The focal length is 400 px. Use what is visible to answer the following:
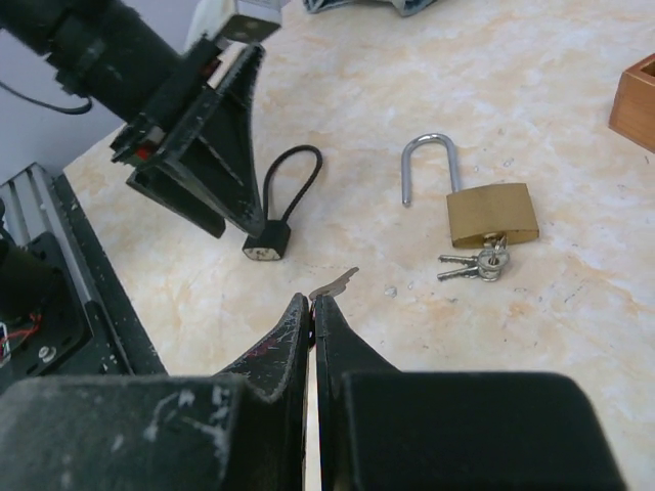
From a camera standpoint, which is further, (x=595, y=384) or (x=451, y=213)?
(x=451, y=213)

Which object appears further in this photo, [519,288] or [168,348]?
[168,348]

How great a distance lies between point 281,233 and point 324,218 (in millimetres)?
42

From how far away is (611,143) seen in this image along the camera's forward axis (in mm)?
300

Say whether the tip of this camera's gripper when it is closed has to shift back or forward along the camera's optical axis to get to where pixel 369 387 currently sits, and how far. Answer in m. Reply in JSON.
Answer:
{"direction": "back", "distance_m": 0.115}

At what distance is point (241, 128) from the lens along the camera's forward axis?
0.256m

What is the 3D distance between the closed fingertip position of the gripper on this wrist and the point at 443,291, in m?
0.153

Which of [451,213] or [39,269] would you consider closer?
[451,213]

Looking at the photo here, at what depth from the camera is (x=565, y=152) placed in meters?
0.309

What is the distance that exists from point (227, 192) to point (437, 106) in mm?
239

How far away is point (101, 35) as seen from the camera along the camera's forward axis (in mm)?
218

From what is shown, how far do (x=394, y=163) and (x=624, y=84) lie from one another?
17.4cm

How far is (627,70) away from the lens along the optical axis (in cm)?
27.2

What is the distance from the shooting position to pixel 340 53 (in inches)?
19.83

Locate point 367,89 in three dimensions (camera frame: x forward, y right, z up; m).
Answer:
(0.442, 0.045, 0.176)

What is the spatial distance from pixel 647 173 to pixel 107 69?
0.355m

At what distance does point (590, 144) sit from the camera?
306mm

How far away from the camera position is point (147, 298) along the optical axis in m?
0.366

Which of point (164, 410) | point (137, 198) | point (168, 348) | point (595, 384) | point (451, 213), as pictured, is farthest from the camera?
point (137, 198)

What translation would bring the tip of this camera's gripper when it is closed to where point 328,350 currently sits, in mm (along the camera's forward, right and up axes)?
(-58, 4, -3)

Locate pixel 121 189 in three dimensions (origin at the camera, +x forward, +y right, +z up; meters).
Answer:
(0.489, -0.253, 0.073)

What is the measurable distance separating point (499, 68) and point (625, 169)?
167 millimetres

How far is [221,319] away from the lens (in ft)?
1.065

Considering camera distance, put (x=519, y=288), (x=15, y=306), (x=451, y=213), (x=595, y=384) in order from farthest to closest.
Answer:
1. (x=15, y=306)
2. (x=451, y=213)
3. (x=519, y=288)
4. (x=595, y=384)

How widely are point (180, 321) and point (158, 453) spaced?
0.330 m

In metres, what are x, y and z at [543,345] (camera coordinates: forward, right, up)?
(0.236, 0.128, -0.057)

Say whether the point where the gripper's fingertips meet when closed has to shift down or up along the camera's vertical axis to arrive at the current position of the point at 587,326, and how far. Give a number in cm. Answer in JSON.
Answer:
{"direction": "down", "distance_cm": 2.6}
